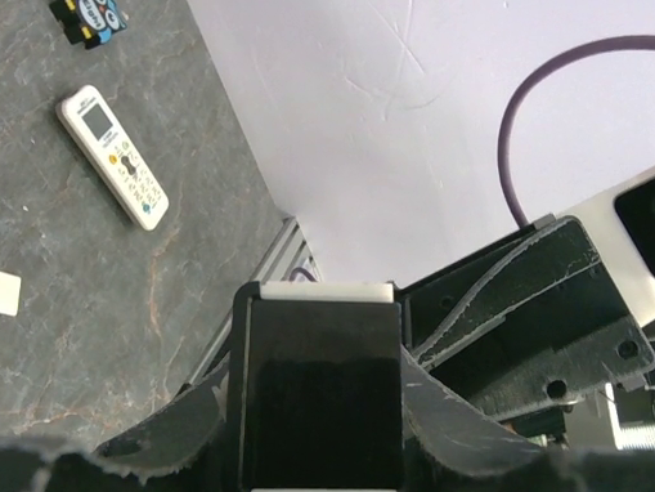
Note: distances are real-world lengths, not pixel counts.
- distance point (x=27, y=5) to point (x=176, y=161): 0.204 meters
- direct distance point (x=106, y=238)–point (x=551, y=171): 0.573 meters
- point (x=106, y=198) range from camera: 0.495 meters
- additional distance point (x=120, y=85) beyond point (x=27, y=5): 0.091 meters
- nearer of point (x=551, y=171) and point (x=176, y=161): Point (x=176, y=161)
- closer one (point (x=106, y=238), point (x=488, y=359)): Point (x=488, y=359)
